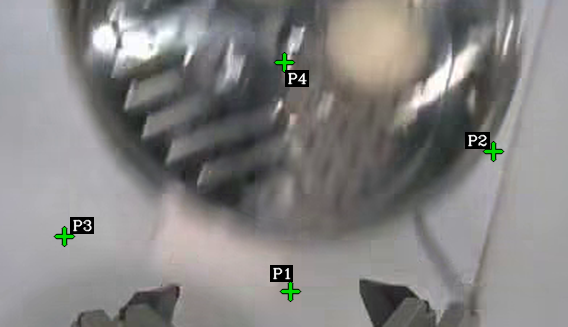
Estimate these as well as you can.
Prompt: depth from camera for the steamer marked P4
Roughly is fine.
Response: Depth: 35 centimetres.

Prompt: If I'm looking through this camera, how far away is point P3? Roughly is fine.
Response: It's roughly 44 centimetres from the lens.

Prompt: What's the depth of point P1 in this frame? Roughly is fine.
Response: Looks like 49 centimetres.

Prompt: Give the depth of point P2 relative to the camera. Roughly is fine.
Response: Roughly 57 centimetres from the viewpoint.

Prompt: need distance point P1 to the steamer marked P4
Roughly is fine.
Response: It's about 25 centimetres.

